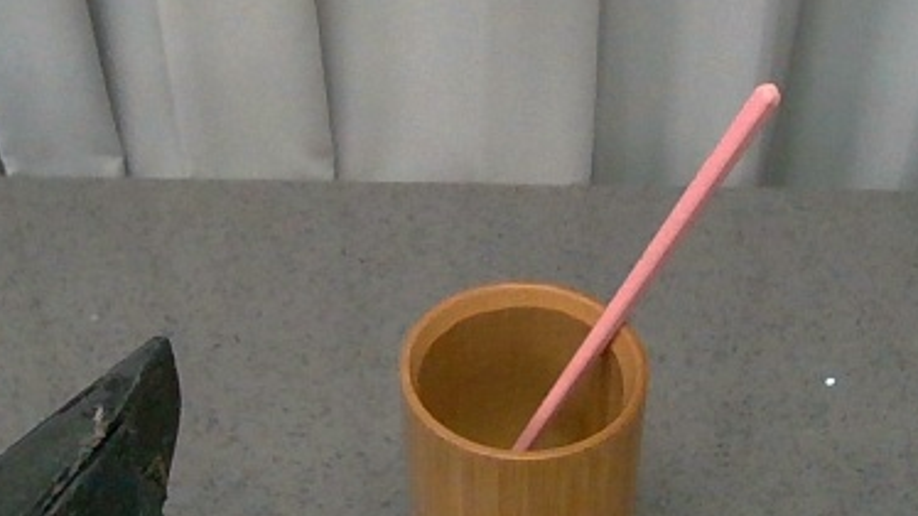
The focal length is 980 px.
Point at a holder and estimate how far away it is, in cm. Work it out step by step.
Location: (524, 497)
Opposite edges: (413, 492), (634, 492)
Apparent size = 634 - 413 = 221 px
Physical size ≈ 7.2 cm
Distance = focal length * physical size / apparent size = 980 * 7.2 / 221 = 31.9 cm
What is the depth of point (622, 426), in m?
0.300
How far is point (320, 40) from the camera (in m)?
0.610
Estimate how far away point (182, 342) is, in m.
0.511
